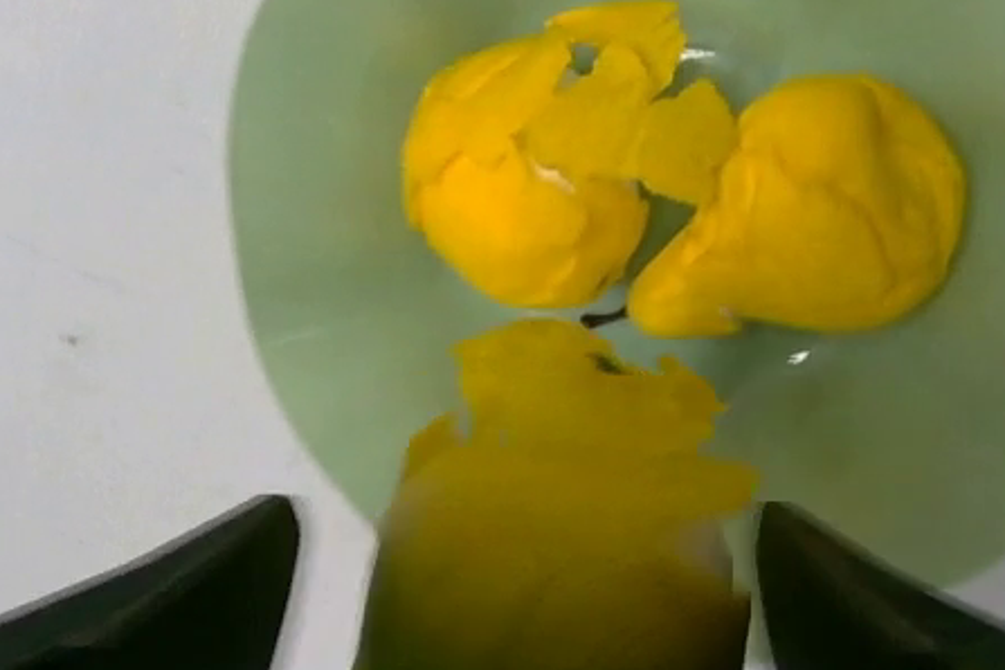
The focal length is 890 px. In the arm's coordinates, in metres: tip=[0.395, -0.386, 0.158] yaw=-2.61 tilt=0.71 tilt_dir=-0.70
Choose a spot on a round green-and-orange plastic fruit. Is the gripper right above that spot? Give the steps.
Round green-and-orange plastic fruit: at (549, 659)
Where the gripper would land: (522, 519)
Offset right in the image: about 0.014 m
Offset up in the image: about -0.007 m
Image right, in the arm's axes = (cos(yaw), sin(yaw)) = (cos(-2.61), sin(-2.61)) = (-0.862, -0.507)
Image up, in the arm's axes = (-sin(yaw), cos(yaw)) = (0.507, -0.862)
Move = offset right * image right + offset up * image up = 0.014 * (-0.862, -0.507) + (-0.007) * (0.507, -0.862) = (-0.016, -0.001) m
Target = tip + move = (0.395, -0.386) + (-0.016, -0.001) = (0.379, -0.387) m
Distance to move = sqrt((-0.016)^2 + (-0.001)^2) = 0.016 m
Lined up (within 0.02 m)? 0.016 < 0.02, so yes
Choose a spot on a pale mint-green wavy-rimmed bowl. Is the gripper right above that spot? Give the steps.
Pale mint-green wavy-rimmed bowl: at (976, 390)
Where the gripper would land: (522, 519)
Offset right in the image: about 0.084 m
Offset up in the image: about 0.010 m
Image right, in the arm's axes = (cos(yaw), sin(yaw)) = (cos(-2.61), sin(-2.61)) = (-0.862, -0.507)
Image up, in the arm's axes = (-sin(yaw), cos(yaw)) = (0.507, -0.862)
Move = offset right * image right + offset up * image up = 0.084 * (-0.862, -0.507) + 0.010 * (0.507, -0.862) = (-0.067, -0.051) m
Target = tip + move = (0.395, -0.386) + (-0.067, -0.051) = (0.328, -0.437) m
Distance to move = sqrt((-0.067)^2 + (-0.051)^2) = 0.084 m
Lined up (within 0.02 m)? 0.084 >= 0.02, so no
